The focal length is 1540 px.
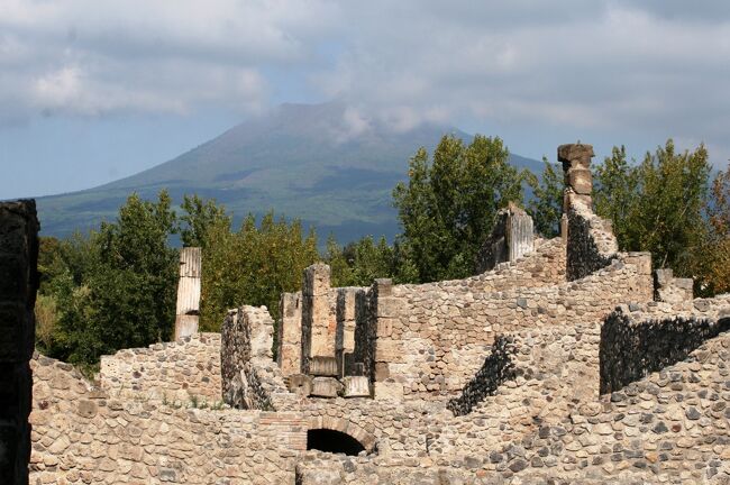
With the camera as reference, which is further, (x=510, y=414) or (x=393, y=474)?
(x=510, y=414)

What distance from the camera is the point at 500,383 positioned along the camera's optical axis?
81.3 ft

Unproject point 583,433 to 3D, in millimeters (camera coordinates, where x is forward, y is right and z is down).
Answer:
(18984, 2694, 2361)

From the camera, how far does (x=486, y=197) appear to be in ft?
224

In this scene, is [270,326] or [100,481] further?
[270,326]

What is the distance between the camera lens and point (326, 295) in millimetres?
40406

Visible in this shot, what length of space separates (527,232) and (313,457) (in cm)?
1527

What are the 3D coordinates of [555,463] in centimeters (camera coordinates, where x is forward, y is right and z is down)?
(1872, 231, 268)

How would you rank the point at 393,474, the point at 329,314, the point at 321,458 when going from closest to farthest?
the point at 393,474 → the point at 321,458 → the point at 329,314

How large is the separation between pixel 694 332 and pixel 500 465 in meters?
4.62

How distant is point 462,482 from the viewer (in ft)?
58.5

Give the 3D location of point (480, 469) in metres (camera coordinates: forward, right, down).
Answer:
(18.55, 1.39, 2.74)

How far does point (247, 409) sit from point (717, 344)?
11.3 m

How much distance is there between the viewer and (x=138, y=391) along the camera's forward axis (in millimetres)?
32812

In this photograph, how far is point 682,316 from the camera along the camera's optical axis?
22797 millimetres

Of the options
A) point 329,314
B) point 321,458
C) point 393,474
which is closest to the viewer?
point 393,474

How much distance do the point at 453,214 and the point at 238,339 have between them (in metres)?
36.9

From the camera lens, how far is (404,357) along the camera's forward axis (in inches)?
1262

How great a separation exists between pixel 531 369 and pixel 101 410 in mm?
6741

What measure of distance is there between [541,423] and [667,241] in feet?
151

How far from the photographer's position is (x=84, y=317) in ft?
239

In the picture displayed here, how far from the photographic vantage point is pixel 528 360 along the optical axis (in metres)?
24.8
